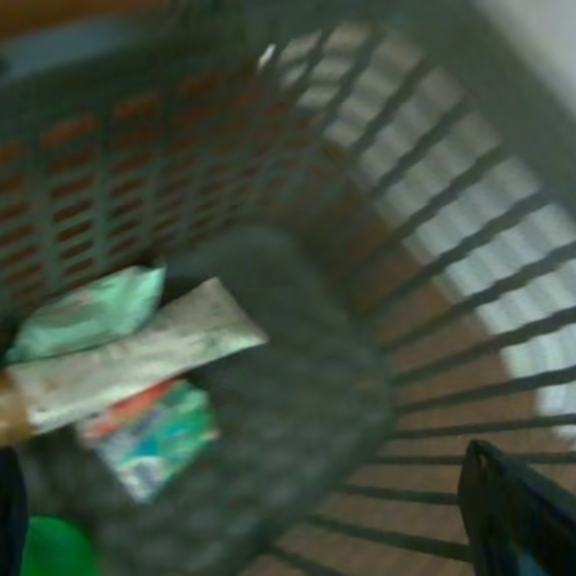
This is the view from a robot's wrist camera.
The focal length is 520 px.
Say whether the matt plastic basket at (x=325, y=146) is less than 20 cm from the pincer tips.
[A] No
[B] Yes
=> A
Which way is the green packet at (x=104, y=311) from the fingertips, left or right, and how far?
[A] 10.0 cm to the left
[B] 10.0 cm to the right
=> A
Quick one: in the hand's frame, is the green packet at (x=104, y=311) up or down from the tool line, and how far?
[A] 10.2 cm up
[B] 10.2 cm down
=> B
